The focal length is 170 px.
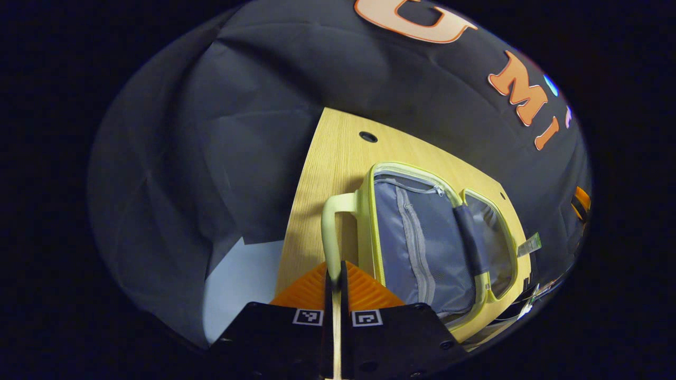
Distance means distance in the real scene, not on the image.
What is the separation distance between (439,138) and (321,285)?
0.67 metres

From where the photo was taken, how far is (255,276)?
0.72 metres

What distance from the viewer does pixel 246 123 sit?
1.392ft

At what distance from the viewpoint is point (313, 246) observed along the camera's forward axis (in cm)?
20.7

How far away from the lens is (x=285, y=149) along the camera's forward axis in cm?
54.8

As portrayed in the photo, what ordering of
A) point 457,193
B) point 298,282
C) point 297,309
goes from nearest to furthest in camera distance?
point 297,309 < point 298,282 < point 457,193

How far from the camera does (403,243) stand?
0.739 feet

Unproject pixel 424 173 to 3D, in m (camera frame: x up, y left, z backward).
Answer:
(0.043, -0.172, -0.300)

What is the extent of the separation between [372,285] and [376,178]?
0.680 ft

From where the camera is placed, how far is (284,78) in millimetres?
387

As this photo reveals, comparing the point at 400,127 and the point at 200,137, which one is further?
the point at 400,127

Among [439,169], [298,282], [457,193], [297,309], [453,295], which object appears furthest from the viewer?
[439,169]

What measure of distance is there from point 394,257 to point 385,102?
50.9 centimetres

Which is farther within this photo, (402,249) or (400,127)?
(400,127)

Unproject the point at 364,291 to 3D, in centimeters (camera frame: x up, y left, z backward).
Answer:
(-7.1, -1.7, -9.0)

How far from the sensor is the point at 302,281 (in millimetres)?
101

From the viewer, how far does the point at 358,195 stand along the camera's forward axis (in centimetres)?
23.1

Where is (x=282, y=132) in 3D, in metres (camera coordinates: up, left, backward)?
(0.229, 0.181, -0.505)

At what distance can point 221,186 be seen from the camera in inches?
19.71

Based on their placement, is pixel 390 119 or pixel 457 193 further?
pixel 390 119

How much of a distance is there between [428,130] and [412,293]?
57.7 cm

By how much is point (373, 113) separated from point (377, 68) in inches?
7.32

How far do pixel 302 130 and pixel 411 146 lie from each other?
369 millimetres
